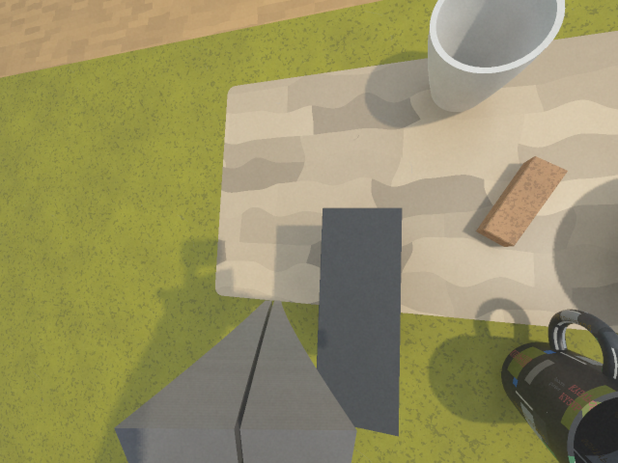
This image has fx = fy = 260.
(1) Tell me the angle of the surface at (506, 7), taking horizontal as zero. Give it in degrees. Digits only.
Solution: 80
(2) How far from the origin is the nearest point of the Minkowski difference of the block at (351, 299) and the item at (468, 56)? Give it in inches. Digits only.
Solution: 4.4
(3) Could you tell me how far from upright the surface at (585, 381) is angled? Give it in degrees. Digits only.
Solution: 1
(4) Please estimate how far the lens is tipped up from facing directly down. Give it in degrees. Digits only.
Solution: 16
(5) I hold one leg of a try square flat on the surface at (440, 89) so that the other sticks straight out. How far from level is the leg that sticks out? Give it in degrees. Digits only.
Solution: 12
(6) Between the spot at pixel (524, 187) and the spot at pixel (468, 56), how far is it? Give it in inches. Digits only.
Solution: 5.4
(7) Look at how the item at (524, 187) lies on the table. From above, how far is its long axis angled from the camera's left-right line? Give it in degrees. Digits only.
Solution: 56
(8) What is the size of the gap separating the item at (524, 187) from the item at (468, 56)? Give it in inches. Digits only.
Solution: 2.5
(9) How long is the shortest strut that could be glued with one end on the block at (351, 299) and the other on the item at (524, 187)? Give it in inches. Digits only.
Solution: 2.9
